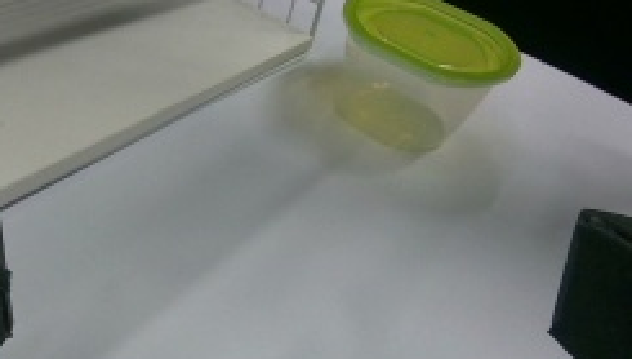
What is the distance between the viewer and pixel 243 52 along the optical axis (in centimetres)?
35.8

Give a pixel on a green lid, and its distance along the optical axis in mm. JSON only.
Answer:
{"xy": [429, 65], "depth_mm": 303}

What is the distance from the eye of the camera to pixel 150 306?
21.1cm

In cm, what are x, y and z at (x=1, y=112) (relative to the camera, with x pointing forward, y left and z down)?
(25.0, 15.0, -3.3)

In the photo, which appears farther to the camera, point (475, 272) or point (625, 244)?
point (475, 272)

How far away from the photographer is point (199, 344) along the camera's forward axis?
0.674ft

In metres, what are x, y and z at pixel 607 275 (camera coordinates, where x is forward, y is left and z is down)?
(0.085, -0.040, 0.014)

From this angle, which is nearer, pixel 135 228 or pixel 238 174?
pixel 135 228

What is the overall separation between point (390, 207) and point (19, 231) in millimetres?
183

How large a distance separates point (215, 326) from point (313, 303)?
0.149ft

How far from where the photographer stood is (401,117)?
13.07 inches

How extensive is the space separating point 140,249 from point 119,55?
0.453 feet

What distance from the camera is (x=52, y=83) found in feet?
0.91

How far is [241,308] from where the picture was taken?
0.736 feet

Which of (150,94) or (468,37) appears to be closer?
(150,94)

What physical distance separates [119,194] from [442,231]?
164 mm

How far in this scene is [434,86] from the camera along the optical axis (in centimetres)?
31.0

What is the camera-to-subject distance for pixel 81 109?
26.9 cm
